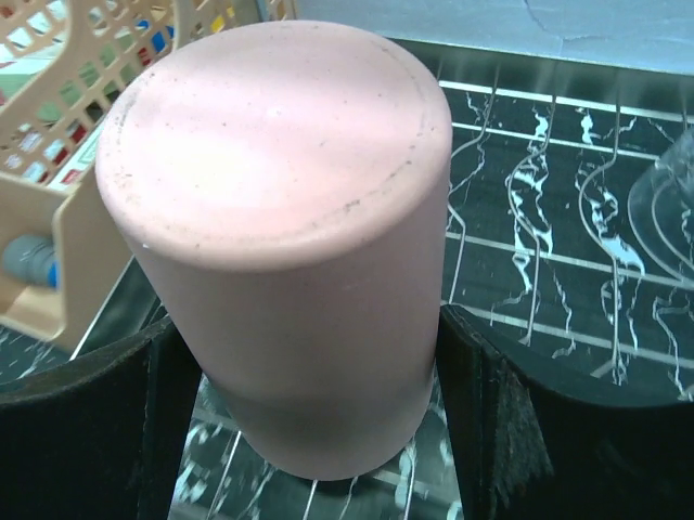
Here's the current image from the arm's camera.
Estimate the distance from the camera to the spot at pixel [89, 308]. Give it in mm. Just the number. 234
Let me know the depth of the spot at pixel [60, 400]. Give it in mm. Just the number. 66
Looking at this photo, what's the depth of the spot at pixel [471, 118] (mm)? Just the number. 334
